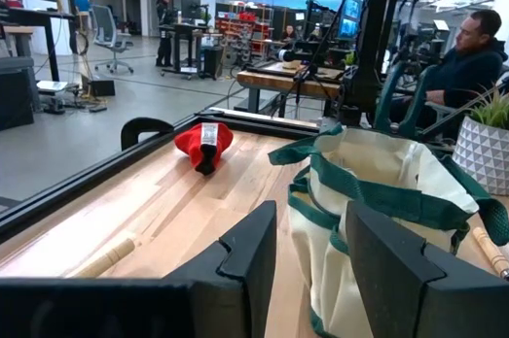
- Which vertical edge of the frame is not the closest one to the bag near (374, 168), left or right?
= left
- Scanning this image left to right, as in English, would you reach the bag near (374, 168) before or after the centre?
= after
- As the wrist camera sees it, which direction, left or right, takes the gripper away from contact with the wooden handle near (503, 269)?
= left
